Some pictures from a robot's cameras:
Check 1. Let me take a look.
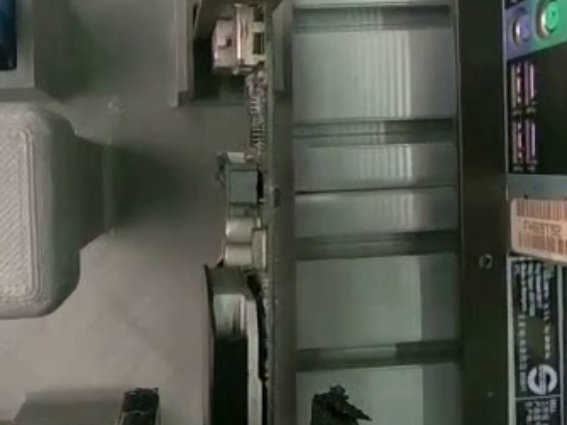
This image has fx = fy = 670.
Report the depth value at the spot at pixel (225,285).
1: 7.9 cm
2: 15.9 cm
2: 15.9 cm
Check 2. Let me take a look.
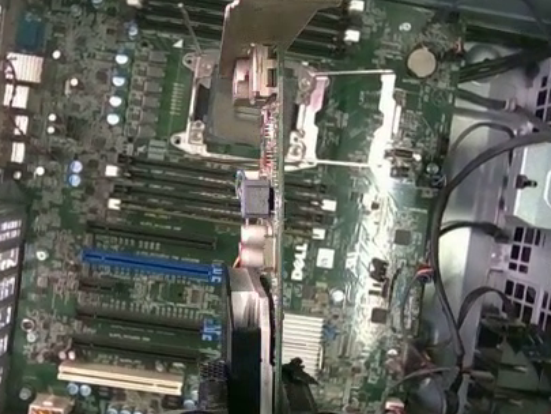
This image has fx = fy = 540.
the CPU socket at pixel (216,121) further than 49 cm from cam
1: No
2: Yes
1: No
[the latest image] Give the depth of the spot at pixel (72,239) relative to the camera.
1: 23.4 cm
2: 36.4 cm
2: 36.4 cm
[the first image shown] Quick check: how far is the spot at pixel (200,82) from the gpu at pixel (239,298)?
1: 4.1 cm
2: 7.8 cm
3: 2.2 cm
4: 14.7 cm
2: 7.8 cm
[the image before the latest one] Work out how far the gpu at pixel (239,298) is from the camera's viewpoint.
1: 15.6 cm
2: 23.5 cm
1: 15.6 cm
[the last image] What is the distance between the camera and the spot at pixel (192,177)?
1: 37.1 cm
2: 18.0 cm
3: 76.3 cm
1: 37.1 cm
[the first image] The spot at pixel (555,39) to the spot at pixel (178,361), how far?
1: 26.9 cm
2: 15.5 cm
2: 15.5 cm
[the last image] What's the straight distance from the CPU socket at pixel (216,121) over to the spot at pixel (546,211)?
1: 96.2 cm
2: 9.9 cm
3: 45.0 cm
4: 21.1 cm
4: 21.1 cm
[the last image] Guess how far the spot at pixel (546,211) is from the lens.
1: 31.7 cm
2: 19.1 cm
1: 31.7 cm
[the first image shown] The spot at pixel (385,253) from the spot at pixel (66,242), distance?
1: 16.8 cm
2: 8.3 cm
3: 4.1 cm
1: 16.8 cm
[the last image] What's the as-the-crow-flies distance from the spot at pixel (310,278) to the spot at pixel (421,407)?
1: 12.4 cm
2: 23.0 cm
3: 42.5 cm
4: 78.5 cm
1: 12.4 cm
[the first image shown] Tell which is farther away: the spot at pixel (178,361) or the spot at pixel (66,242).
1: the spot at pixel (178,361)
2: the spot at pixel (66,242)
1: the spot at pixel (178,361)
